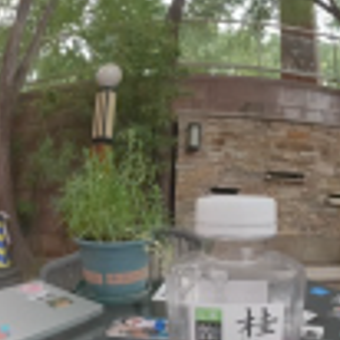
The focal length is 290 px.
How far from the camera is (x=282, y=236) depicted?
3.011m

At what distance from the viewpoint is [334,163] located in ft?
9.925

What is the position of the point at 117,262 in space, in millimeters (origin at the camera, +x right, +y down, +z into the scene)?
(-93, 149, 464)

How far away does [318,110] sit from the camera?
3.177 metres

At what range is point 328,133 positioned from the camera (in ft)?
10.084

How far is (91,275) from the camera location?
0.479 meters

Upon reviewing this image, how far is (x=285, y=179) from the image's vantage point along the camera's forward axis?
3.071 metres

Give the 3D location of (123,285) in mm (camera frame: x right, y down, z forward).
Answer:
(-87, 194, 471)

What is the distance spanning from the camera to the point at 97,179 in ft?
1.675

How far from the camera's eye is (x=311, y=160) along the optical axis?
306.0cm
